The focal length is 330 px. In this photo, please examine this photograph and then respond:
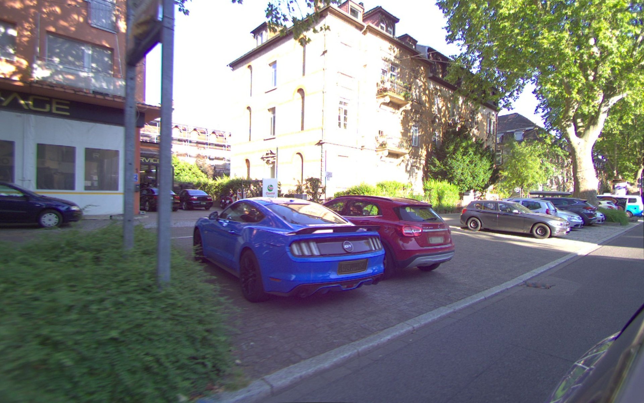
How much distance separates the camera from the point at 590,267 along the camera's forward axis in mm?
7875

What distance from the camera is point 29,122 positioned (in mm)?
12220

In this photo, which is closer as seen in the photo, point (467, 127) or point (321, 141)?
point (321, 141)

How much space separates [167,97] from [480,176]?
92.6 feet

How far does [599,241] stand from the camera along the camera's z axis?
12.6 metres

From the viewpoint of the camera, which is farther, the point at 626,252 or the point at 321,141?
the point at 321,141

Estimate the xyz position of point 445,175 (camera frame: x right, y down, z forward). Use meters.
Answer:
(10.89, -1.85, 28.41)

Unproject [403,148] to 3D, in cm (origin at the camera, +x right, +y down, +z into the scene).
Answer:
(651, -362, 2540)

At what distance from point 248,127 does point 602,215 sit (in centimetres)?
2591

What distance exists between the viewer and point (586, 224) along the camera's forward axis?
19.9 m

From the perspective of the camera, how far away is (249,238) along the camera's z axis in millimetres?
4621

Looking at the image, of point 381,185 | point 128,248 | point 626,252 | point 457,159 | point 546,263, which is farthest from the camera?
point 457,159

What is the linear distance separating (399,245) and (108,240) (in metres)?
4.42

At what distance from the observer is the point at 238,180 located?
75.3 ft

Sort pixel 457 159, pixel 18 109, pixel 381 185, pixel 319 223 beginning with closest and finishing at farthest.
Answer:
1. pixel 319 223
2. pixel 18 109
3. pixel 381 185
4. pixel 457 159

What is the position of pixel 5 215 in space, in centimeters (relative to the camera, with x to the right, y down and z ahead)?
(-944, 51, 1007)

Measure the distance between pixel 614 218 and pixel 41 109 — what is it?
100 ft

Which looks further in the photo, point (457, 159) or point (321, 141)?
point (457, 159)

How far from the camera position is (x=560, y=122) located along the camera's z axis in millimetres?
23992

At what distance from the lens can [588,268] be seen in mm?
7666

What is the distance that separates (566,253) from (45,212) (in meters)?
16.2

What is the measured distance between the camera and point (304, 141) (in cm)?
2349

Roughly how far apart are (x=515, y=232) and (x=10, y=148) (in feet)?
65.9
